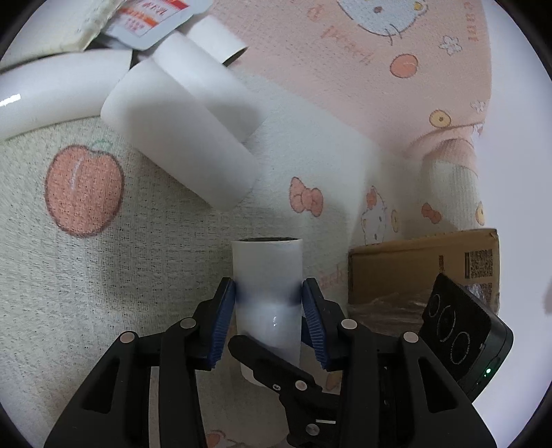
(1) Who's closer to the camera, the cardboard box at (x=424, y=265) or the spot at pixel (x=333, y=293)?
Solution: The cardboard box at (x=424, y=265)
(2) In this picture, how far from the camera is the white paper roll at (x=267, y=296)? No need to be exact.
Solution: 11 centimetres
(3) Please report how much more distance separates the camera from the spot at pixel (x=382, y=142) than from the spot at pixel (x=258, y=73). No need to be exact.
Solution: 22 centimetres
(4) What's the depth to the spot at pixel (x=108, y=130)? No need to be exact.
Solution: 9 centimetres
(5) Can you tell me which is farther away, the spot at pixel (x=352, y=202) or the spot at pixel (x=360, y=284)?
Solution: The spot at pixel (x=352, y=202)
